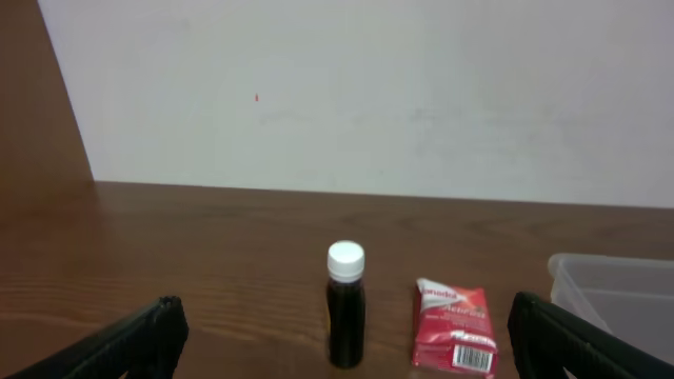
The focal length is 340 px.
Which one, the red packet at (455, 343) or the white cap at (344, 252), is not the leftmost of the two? the red packet
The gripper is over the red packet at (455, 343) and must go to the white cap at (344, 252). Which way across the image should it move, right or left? left
